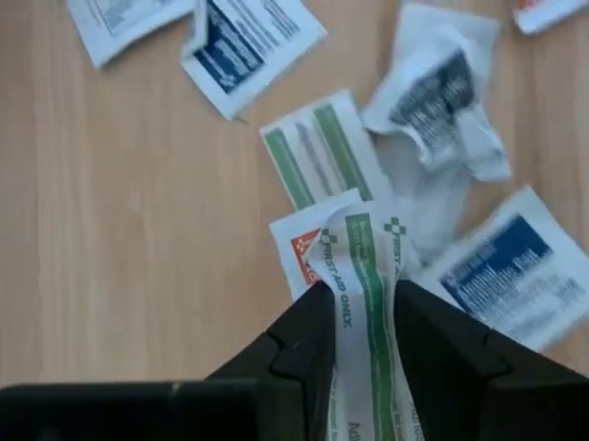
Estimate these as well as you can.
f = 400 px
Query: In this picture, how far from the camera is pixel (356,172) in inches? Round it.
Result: 6 inches
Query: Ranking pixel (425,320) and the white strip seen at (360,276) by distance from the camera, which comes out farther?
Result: the white strip seen at (360,276)
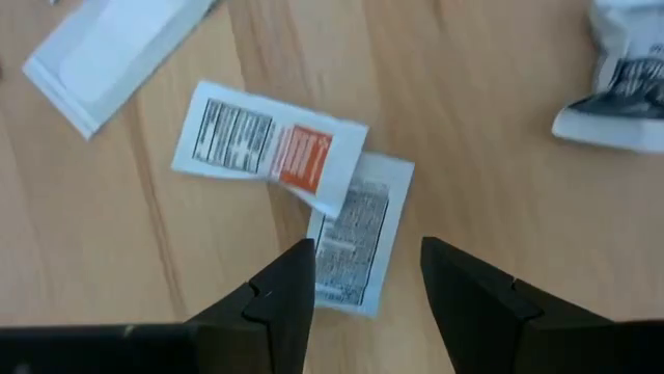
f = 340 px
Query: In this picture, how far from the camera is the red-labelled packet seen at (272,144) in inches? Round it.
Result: 5 inches
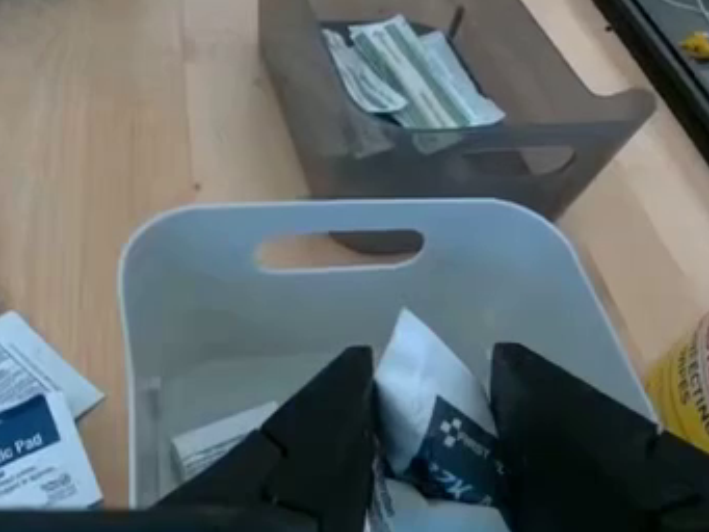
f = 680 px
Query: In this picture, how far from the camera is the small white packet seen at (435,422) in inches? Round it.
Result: 4 inches
